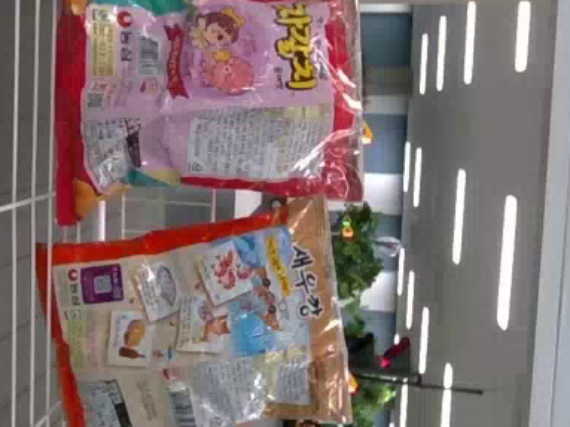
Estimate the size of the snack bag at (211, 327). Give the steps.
Physical size ≈ 20.4 cm
Edges: (57, 351), (338, 308)
Apparent size = √((338 − 57)² + (351 − 308)²) = 284 px
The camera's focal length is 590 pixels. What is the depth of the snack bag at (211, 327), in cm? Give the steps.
Distance from the camera = focal length × physical size / apparent size = 590 × 20.4 / 284 = 42.4 cm
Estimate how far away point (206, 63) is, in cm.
38.0
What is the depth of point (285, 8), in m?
0.40
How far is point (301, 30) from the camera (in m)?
0.39
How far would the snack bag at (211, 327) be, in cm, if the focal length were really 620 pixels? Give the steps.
Distance from the camera = focal length × physical size / apparent size = 620 × 20.4 / 284 = 44.5 cm
